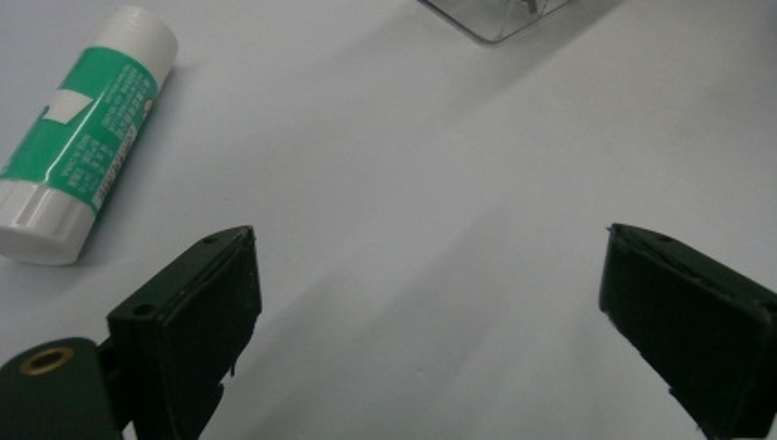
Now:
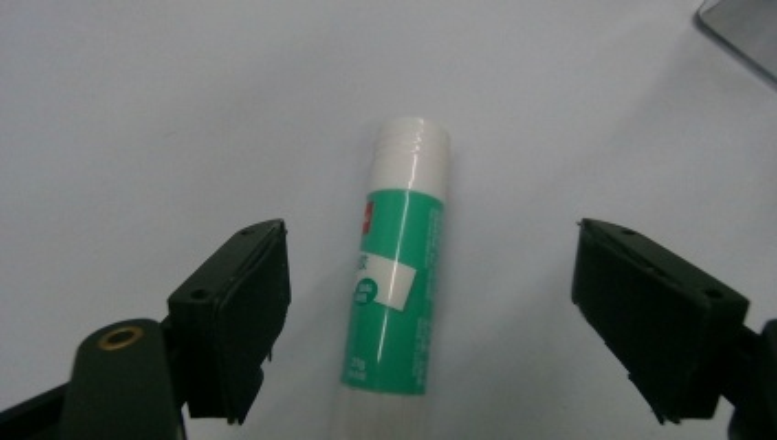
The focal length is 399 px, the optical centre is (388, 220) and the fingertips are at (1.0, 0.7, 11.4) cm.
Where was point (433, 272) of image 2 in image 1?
[118, 112]
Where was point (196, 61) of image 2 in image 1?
out of view
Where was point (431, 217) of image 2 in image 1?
[126, 70]
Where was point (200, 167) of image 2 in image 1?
out of view
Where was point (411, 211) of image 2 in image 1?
[104, 62]
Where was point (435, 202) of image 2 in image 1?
[134, 63]
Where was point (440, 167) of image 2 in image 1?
[151, 45]
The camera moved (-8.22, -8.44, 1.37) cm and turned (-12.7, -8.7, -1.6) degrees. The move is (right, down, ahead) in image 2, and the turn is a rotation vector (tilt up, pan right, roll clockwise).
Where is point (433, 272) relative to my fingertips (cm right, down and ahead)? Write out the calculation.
In image 1: (118, 112)
Lens distortion: small
Without the rotation = (118, 112) rotated by (12.7, 8.7, 1.6) degrees = (184, 17)
Disparity in y = 17 − 272 = -255 px
Pixels from centre = 17 − 220 = -203 px
Depth = (focal length × move down − pixels from centre × move ahead) / disparity = (399 × (-8.44) − (-203) × 1.37) / (-255) = (-3367.56 − (-278.11)) / (-255) = -3089.45 / (-255) = 12.1 cm
Right of the camera = (x − centre x) × depth / focal length = (433 − 388) × 12.1 / 399 = 1.4 cm
Down from the camera = (y − centre y) × depth / focal length = (272 − 220) × 12.1 / 399 = 1.6 cm
From the fingertips = (right, down, depth) − fingertips = (1.4, 1.6, 12.1) − (1.0, 0.7, 11.4) = (0.4, 0.9, 0.7) cm
If I closed now, would that point be between the fingertips? maybe
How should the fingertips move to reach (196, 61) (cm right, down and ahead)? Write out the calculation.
In image 1: out of view, so can't triangulate
Depth ≈ 16.8 cm
Right of the camera ≈ -8.2 cm
Down from the camera ≈ -6.8 cm
From the fingertips = (right, down, depth) − fingertips = (-8.2, -6.8, 16.8) − (1.0, 0.7, 11.4) = (-9.2, -7.5, 5.4) cm
If I closed now, would that point be between the fingertips? no
